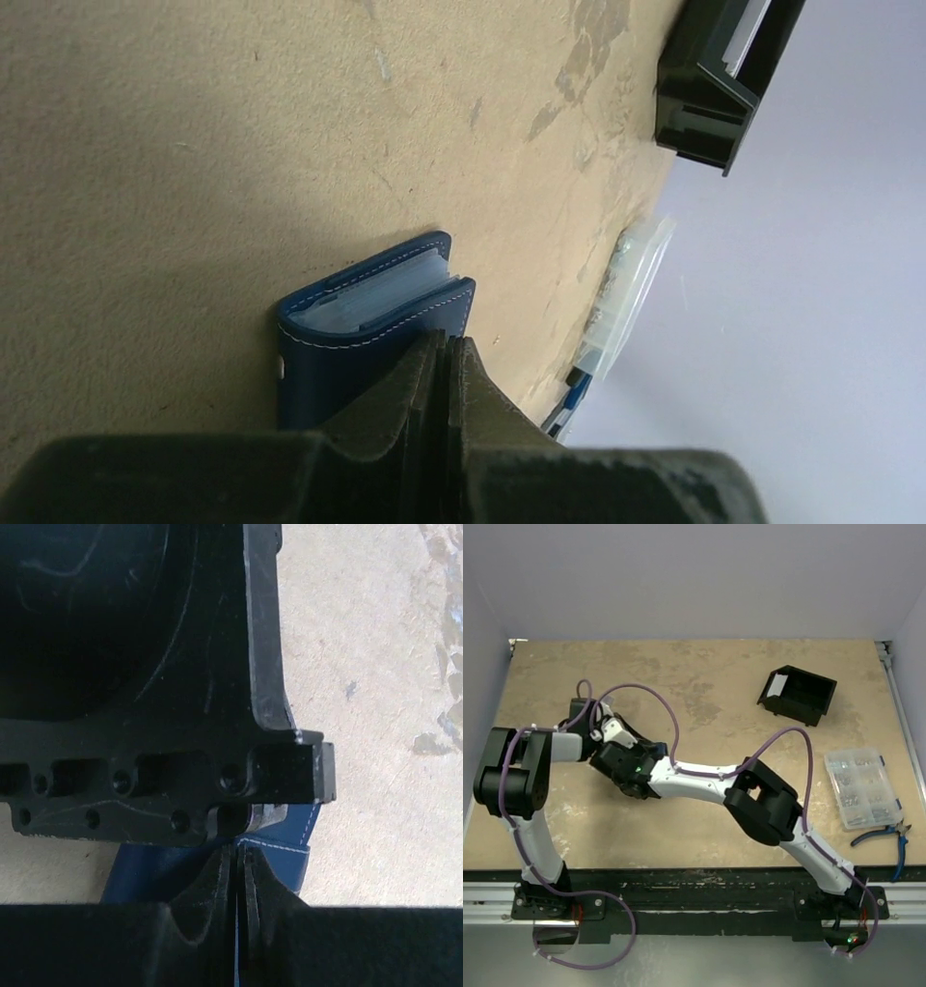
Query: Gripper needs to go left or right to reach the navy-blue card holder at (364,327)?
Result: I'm going with left.
